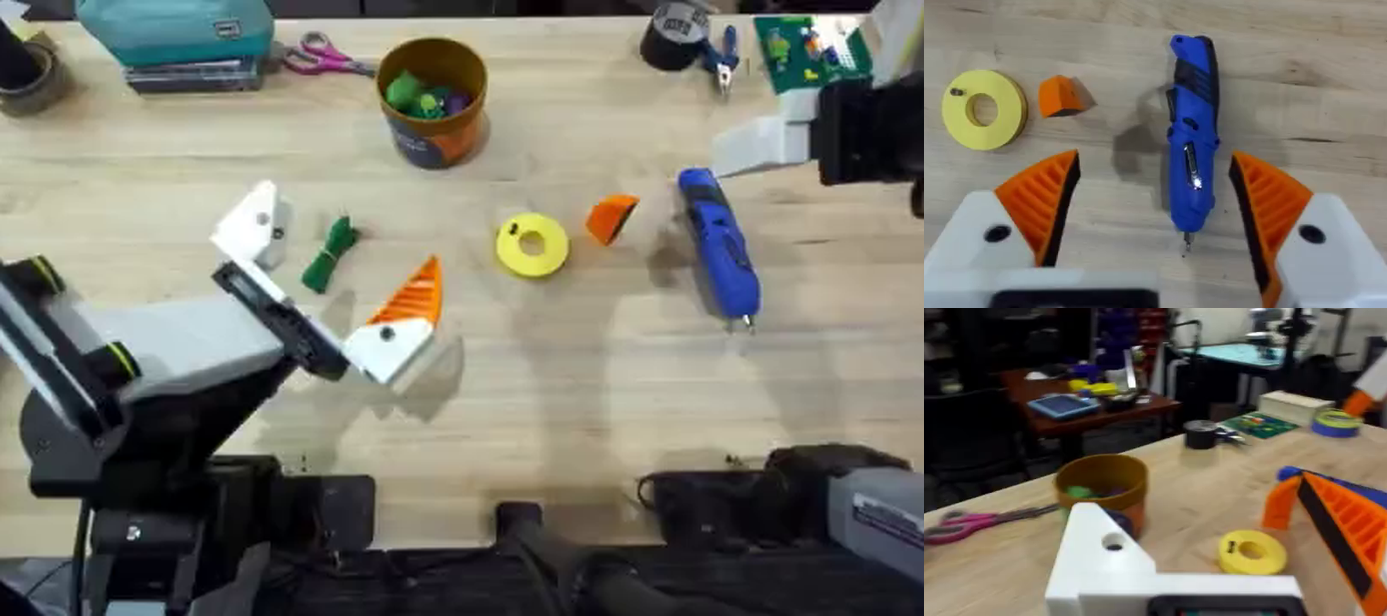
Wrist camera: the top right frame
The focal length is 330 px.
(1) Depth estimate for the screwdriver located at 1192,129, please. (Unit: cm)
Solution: ~34.0 cm
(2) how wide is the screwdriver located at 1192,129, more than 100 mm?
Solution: no
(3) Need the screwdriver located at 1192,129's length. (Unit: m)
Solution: ~0.204 m
